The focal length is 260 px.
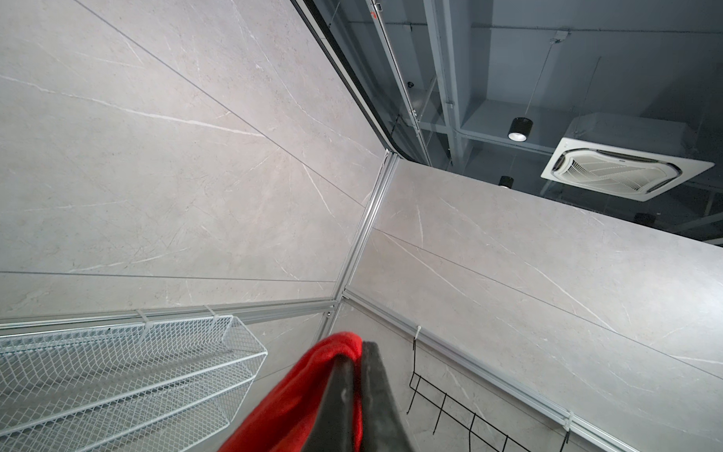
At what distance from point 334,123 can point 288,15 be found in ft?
0.729

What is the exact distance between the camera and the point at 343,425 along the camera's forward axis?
69mm

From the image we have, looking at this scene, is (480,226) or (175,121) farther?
(480,226)

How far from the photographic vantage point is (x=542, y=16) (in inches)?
87.45

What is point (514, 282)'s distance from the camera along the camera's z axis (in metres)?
0.723

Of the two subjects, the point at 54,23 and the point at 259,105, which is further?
the point at 259,105

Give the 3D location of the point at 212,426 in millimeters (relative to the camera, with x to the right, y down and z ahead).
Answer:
(-239, 298, 435)

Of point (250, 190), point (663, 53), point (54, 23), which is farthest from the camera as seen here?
point (663, 53)

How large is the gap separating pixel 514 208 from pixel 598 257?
0.695ft

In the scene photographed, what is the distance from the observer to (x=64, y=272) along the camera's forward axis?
298mm

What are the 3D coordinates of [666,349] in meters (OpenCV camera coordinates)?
(0.661, 0.248, 0.590)

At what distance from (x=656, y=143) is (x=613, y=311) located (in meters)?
2.379

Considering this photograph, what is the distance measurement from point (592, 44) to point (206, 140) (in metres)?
3.228

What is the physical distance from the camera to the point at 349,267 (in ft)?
2.955

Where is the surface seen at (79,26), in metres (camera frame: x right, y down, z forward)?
(-0.269, -0.177, 0.238)

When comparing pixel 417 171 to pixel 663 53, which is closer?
pixel 417 171

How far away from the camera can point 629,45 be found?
211.5 centimetres

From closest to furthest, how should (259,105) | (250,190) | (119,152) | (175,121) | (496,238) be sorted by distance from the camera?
(119,152) → (175,121) → (259,105) → (250,190) → (496,238)

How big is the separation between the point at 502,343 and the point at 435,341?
169mm

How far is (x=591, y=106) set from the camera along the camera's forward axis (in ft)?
9.223

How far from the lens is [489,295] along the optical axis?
74.0 centimetres

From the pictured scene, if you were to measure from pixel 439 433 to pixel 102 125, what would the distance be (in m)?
0.903

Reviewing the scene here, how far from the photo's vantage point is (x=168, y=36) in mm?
296
